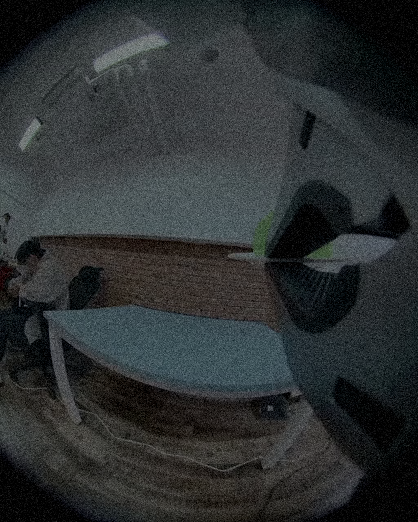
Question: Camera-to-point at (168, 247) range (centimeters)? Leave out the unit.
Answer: 115.2

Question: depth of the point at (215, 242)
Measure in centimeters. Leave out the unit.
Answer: 104.1

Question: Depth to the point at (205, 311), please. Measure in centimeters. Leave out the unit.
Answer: 99.3

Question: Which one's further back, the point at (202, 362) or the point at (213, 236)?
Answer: point at (213, 236)

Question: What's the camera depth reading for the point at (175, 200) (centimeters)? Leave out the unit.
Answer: 112.9

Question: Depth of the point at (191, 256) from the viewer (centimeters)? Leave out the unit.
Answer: 112.3

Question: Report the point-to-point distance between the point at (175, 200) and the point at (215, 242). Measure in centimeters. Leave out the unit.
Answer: 58.6

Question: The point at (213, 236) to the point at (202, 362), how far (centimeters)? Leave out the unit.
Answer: 88.4

